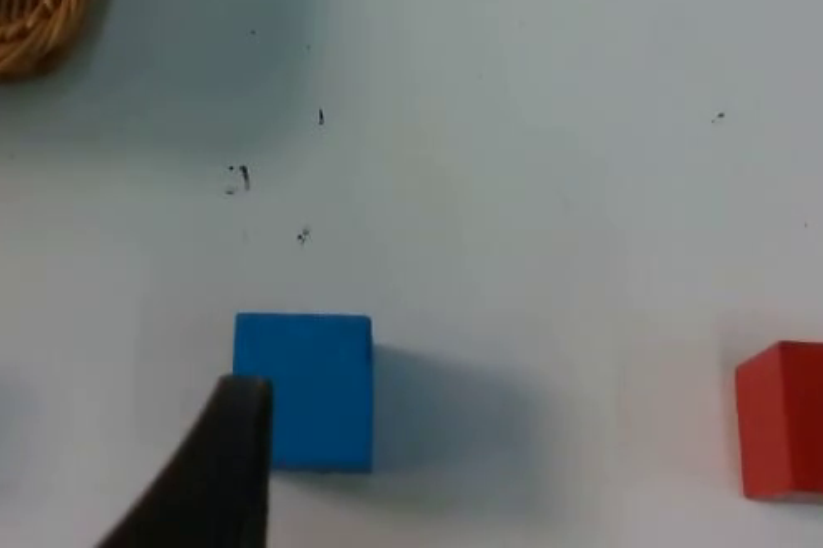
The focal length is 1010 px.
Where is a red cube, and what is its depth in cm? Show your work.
Position in the image: (793, 419)
Edge pixels: (788, 341), (788, 499)
Span in the image = 499 - 341 = 158 px
Real span: about 5.1 cm
Depth = focal length * real span / span in the image = 1010 * 5.1 / 158 = 32.6 cm
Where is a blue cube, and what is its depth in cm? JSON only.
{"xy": [305, 391], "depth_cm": 35.0}
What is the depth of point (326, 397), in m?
0.35
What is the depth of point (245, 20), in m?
0.47
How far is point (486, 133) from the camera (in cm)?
43.4
